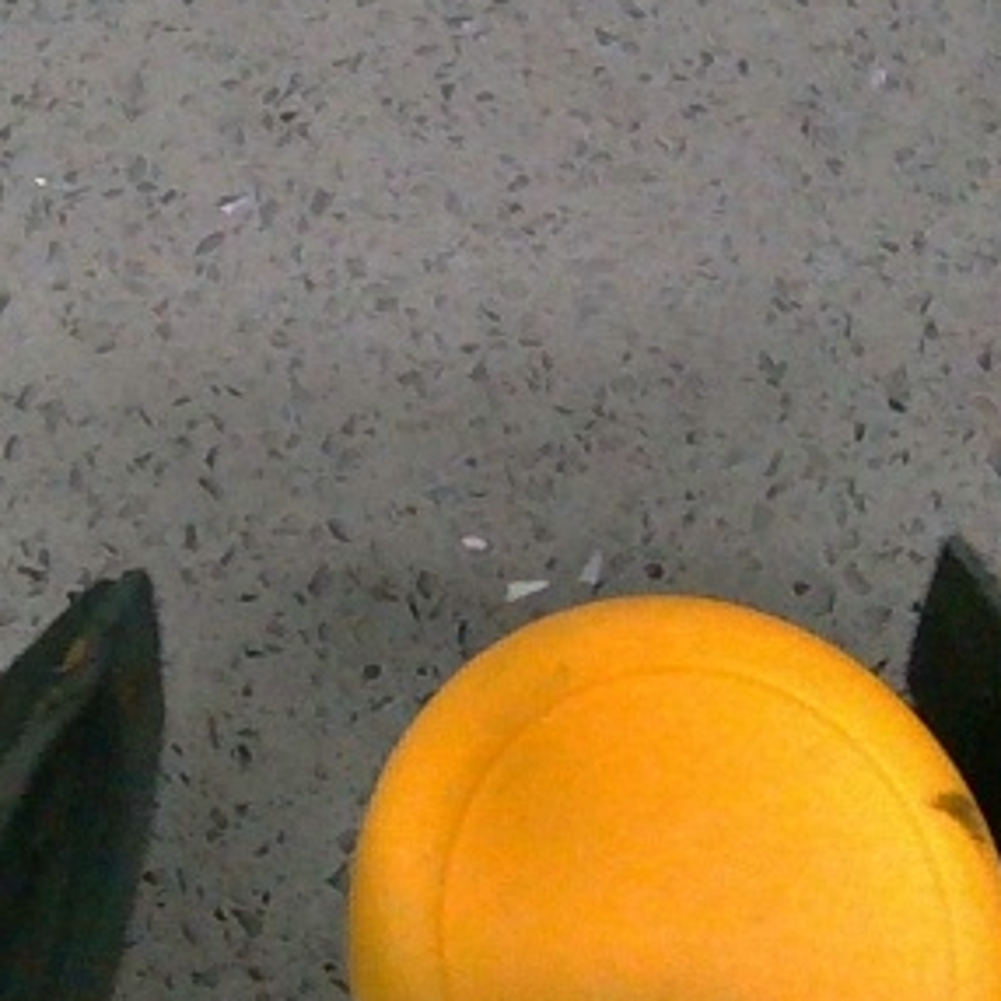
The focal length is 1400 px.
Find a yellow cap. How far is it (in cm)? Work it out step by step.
Position in the image: (680, 876)
Edges: (355, 864), (999, 864)
Apparent size = 999 − 355 = 644 px
Real size ≈ 3.6 cm
Depth = focal length × real size / apparent size = 1400 × 3.6 / 644 = 7.8 cm
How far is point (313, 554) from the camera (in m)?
0.164
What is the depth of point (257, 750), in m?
0.155
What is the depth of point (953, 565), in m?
0.099
